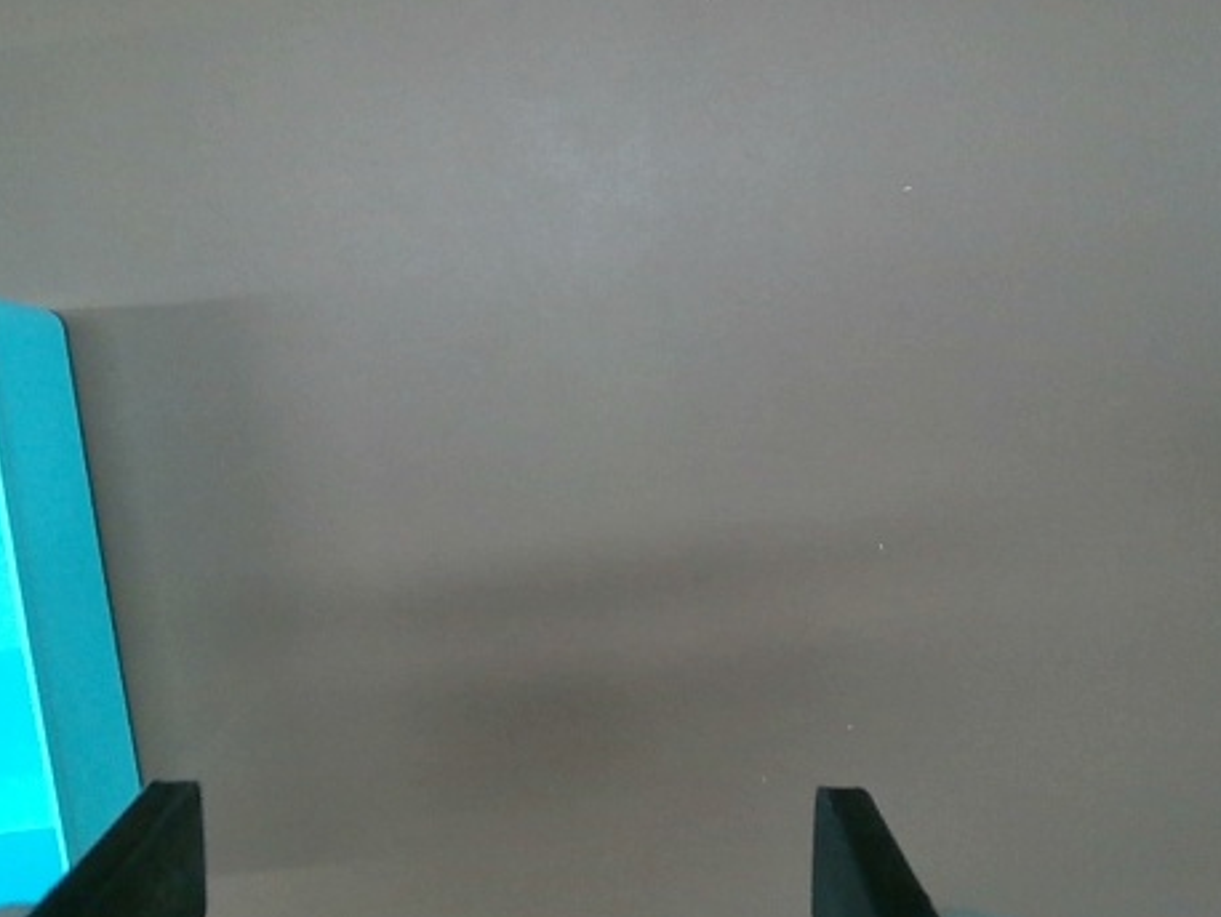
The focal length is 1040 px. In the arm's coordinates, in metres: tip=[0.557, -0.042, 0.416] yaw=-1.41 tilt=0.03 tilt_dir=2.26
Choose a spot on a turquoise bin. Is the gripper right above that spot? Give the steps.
Turquoise bin: at (51, 537)
Spot straight below the gripper: (580, 448)
Offset right in the picture ≈ -0.271 m
Offset up in the picture ≈ -0.035 m
Picture right, in the arm's axes = (cos(yaw), sin(yaw)) = (cos(-1.41), sin(-1.41)) = (0.160, -0.987)
Picture up, in the arm's axes = (-sin(yaw), cos(yaw)) = (0.987, 0.160)
Move = offset right × picture right + offset up × picture up = -0.271 × (0.160, -0.987) + (-0.035) × (0.987, 0.160) = (-0.078, 0.262) m
Goal = tip + move = (0.557, -0.042) + (-0.078, 0.262) = (0.479, 0.220) m
Length of the move = √((-0.078)² + 0.262²) = 0.273 m
Lined up (within 0.02 m)? 0.273 ≥ 0.02, so no
